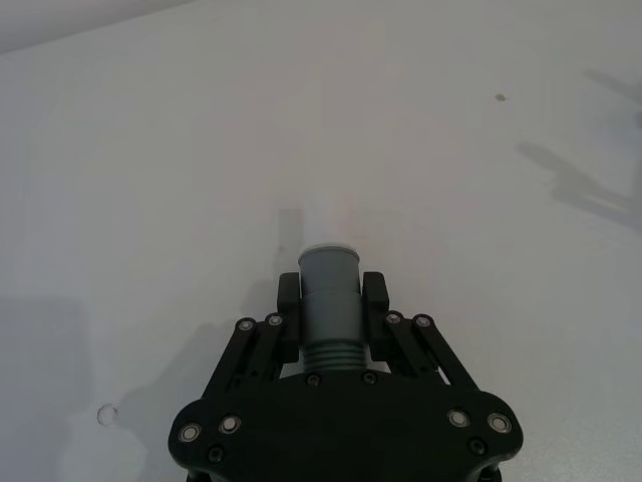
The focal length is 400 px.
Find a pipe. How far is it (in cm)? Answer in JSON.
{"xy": [329, 281], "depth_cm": 15.9}
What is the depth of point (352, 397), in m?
0.107
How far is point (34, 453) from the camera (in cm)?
13.7
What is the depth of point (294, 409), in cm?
10.4
